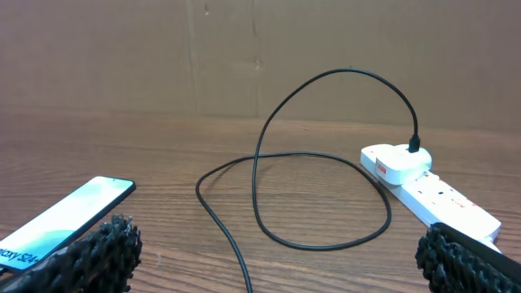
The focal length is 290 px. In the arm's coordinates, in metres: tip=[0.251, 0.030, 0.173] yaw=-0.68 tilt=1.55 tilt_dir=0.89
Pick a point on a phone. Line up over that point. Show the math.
Phone: at (65, 221)
Spot straight below the gripper: below the picture
Error right in the picture ≈ -0.276 m
Error up in the picture ≈ 0.200 m
Picture right, in the arm's axes = (cos(yaw), sin(yaw)) = (cos(-0.68), sin(-0.68)) = (0.778, -0.629)
Picture up, in the arm's axes = (-sin(yaw), cos(yaw)) = (0.629, 0.778)
Move = error right × picture right + error up × picture up = -0.276 × (0.778, -0.629) + 0.200 × (0.629, 0.778) = (-0.089, 0.329) m
Goal = tip + move = (0.251, 0.030) + (-0.089, 0.329) = (0.162, 0.359) m
Distance to move = √((-0.089)² + 0.329²) = 0.341 m
Lined up before moving (within 0.02 m)? 0.341 ≥ 0.02, so no
